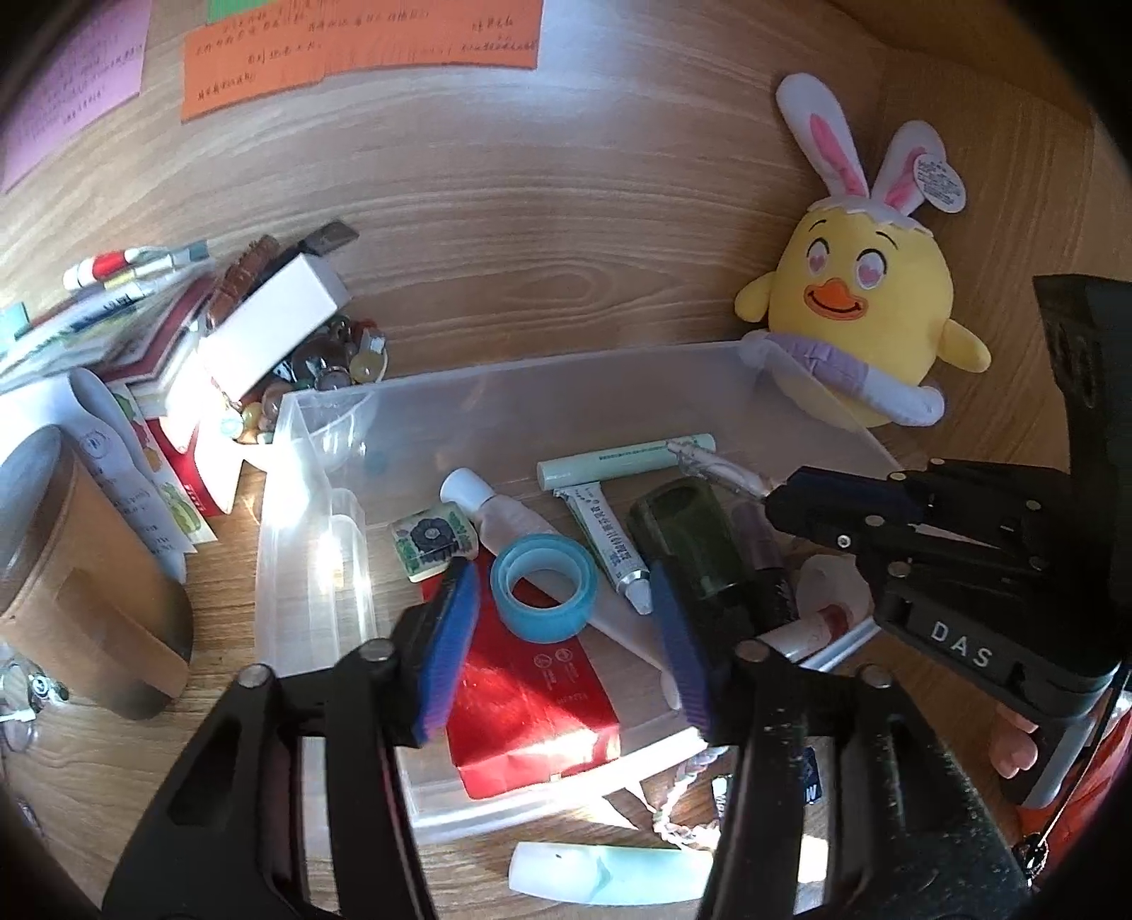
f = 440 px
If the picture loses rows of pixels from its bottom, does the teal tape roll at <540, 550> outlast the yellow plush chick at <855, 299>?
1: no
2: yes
1
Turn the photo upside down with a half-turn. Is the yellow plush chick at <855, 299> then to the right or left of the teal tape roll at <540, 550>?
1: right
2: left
2
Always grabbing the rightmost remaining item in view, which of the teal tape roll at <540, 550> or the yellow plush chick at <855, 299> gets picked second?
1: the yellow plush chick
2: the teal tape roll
2
